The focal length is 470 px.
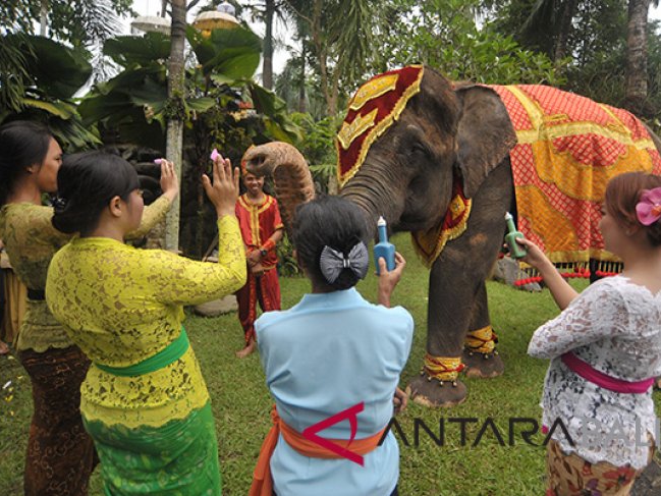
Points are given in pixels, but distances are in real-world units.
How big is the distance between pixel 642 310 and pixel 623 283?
0.09m

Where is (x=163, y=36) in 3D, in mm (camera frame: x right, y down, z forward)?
(-1909, -2423, 5407)

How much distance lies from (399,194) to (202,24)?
25.3ft

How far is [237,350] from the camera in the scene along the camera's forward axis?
4.51 metres

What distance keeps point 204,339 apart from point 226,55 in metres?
3.31

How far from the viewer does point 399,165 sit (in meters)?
2.94

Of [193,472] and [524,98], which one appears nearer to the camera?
[193,472]

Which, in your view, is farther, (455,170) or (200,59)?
(200,59)

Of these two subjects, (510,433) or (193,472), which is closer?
(193,472)

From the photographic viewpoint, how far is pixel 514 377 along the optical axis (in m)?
3.82

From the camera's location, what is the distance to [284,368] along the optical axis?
132cm

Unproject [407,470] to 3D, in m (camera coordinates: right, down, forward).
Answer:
(0.44, 1.26, 2.67)

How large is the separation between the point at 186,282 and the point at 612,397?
146cm

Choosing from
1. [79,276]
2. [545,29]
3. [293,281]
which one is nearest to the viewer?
[79,276]

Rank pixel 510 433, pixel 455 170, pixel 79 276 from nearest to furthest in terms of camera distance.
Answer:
pixel 79 276 → pixel 510 433 → pixel 455 170

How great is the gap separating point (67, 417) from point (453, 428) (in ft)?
7.36

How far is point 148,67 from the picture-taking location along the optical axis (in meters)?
5.43

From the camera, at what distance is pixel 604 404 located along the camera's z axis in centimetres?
157

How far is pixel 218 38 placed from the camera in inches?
218

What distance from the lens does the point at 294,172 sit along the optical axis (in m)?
2.44

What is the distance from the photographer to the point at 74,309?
1528mm

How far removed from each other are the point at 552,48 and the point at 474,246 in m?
11.9

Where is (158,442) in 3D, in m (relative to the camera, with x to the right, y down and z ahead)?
(-0.58, 0.65, 1.58)
